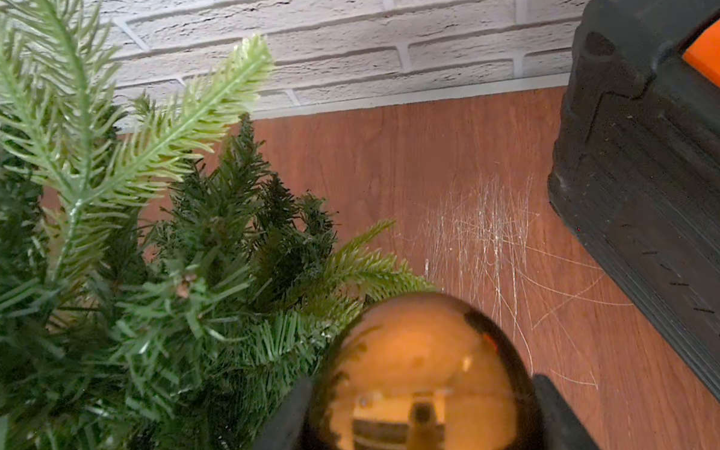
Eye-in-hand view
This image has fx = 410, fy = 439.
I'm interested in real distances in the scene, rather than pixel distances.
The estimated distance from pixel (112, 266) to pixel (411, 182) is 0.346m.
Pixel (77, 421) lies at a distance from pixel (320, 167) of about 0.391m.
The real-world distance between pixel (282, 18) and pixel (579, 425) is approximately 0.456m.
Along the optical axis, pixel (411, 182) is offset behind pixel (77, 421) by 0.320m.
